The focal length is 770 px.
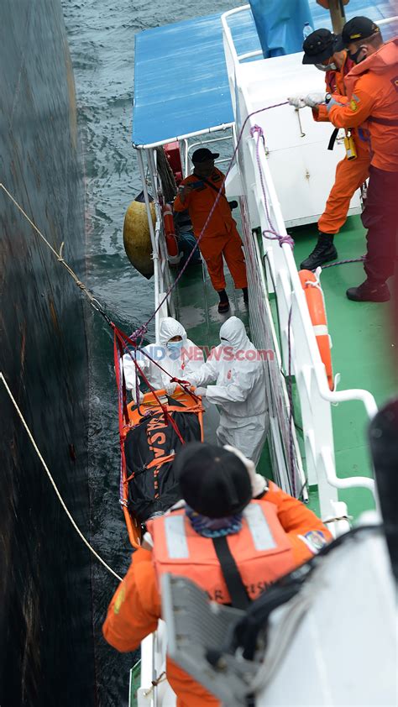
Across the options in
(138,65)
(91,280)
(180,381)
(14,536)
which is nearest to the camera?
(14,536)

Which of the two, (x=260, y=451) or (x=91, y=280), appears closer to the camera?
(x=260, y=451)

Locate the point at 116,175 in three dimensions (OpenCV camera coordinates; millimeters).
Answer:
(-1523, -3270, 14125)

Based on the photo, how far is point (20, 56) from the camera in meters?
8.09

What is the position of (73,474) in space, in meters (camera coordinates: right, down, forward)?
(-1.11, 1.07, 6.75)

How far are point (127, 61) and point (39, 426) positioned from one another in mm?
14016

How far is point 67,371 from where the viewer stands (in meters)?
7.54

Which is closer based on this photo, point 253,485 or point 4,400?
point 253,485

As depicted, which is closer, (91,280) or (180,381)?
(180,381)

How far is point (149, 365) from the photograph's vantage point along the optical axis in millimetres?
6129

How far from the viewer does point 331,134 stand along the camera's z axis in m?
5.71

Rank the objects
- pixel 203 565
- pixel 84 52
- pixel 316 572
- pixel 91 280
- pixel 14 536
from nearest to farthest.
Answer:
pixel 316 572, pixel 203 565, pixel 14 536, pixel 91 280, pixel 84 52

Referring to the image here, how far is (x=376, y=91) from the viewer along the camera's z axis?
4230 millimetres

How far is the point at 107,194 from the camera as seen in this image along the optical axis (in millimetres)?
13680

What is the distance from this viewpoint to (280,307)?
4352mm

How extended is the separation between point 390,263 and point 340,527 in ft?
7.17

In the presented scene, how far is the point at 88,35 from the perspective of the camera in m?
18.5

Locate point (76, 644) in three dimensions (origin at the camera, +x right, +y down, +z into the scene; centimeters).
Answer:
(-89, 212, 558)

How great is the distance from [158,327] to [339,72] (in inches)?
107

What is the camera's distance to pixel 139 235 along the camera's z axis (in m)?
9.34

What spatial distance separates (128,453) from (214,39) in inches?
190

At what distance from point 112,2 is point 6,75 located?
1414 cm

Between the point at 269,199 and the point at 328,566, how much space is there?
126 inches
